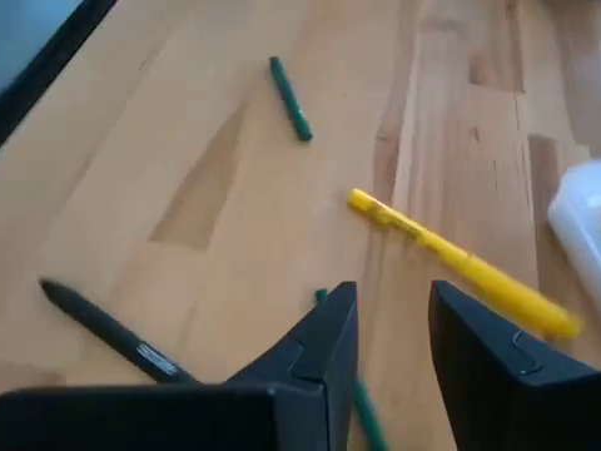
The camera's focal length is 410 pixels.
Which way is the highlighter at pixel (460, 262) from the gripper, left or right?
right
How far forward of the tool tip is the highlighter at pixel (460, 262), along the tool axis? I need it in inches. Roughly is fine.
approximately 4 inches
